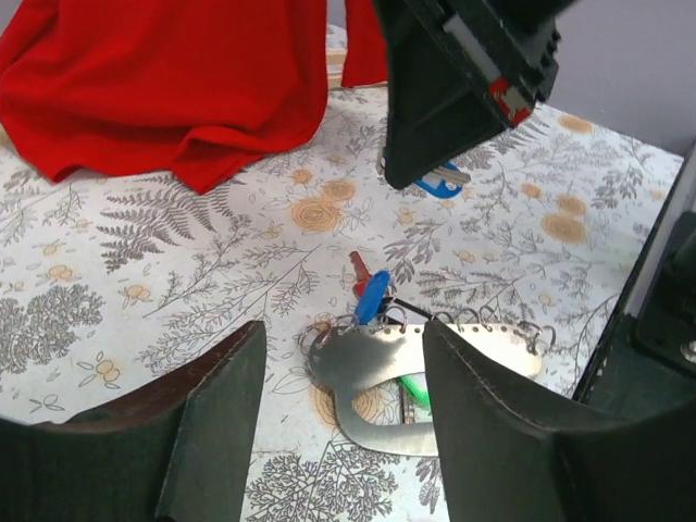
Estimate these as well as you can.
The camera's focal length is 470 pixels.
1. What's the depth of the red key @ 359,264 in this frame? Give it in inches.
approx. 14.2 in
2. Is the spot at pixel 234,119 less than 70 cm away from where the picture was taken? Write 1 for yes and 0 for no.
1
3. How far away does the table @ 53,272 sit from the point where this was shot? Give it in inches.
approx. 13.0 in
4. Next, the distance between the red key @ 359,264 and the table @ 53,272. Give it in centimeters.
approx. 21.9 cm
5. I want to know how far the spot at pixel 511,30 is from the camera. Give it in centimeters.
approx. 17.7 cm
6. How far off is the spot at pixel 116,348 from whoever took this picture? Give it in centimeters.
approx. 29.0 cm
